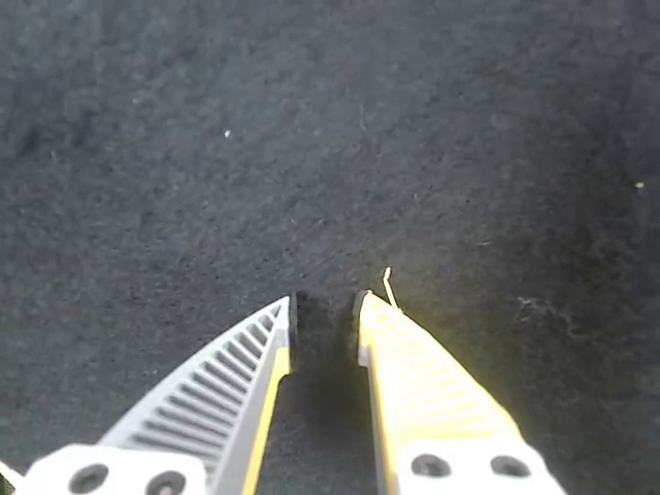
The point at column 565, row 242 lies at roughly 0.136 metres from the camera.
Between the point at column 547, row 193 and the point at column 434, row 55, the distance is 0.050 metres.
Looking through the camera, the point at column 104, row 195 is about 0.146 metres away.
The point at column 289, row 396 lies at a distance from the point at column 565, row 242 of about 0.098 metres.
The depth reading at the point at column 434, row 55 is 0.128 metres.
